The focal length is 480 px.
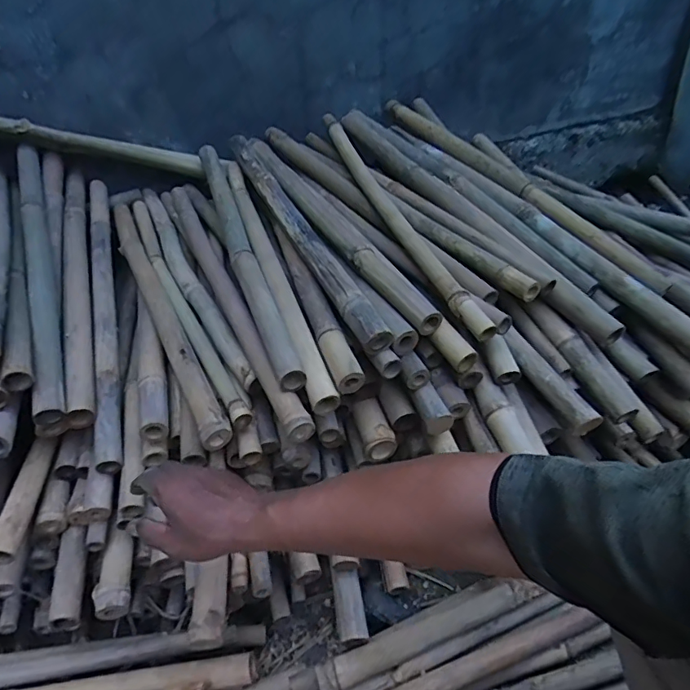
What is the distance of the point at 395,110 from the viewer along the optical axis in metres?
0.938

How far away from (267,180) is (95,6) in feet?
1.366

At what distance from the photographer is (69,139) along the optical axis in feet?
2.932

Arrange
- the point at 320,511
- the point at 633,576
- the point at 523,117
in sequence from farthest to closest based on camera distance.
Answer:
the point at 523,117, the point at 320,511, the point at 633,576

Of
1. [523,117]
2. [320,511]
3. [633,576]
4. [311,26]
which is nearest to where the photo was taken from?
[633,576]

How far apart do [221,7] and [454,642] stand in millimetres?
1066

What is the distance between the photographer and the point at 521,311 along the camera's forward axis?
69.4cm

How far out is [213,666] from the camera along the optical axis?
0.541 metres

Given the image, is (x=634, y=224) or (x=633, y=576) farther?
(x=634, y=224)

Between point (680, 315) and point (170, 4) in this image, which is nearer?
point (680, 315)

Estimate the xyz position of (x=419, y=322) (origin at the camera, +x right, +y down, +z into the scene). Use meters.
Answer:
(0.092, -0.028, 0.596)

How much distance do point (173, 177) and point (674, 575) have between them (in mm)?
1013

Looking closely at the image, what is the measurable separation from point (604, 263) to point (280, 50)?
695mm

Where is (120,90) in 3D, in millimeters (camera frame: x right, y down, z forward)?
(-420, -477, 906)

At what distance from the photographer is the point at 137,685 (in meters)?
0.542

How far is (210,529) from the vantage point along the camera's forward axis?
1.407ft

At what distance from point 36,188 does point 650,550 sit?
98.3cm

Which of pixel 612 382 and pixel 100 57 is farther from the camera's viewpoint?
pixel 100 57

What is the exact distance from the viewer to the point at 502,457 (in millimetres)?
345

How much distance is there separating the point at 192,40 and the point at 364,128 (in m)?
0.344

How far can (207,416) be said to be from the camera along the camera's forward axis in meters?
0.583

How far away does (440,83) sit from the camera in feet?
3.224

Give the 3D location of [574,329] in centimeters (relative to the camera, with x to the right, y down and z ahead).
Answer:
(31.4, -2.1, 66.2)
